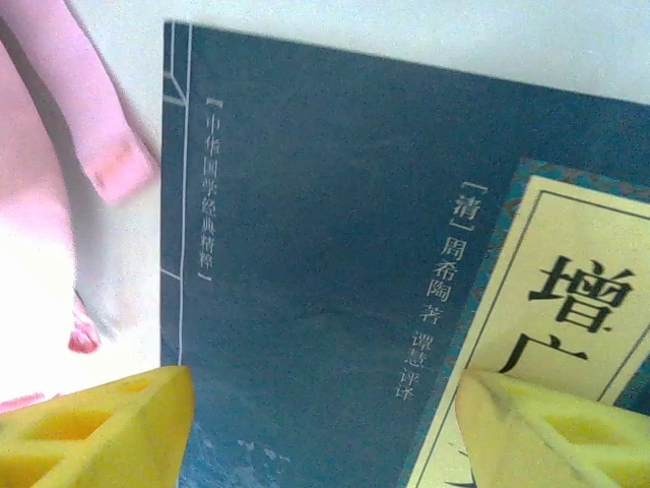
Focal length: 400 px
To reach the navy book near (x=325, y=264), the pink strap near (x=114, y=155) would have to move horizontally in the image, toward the right.
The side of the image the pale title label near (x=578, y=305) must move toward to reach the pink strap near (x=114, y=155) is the left.
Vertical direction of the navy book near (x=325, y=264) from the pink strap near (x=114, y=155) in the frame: down
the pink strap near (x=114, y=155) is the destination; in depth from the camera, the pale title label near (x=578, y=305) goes farther
